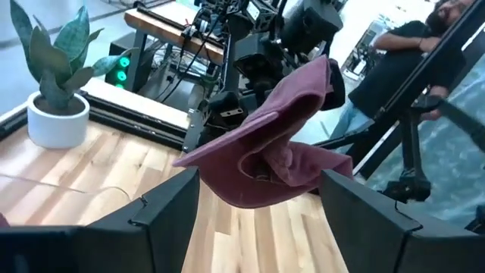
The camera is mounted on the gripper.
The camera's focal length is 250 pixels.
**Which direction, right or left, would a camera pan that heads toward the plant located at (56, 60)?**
left

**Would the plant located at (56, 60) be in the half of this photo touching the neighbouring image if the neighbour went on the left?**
yes

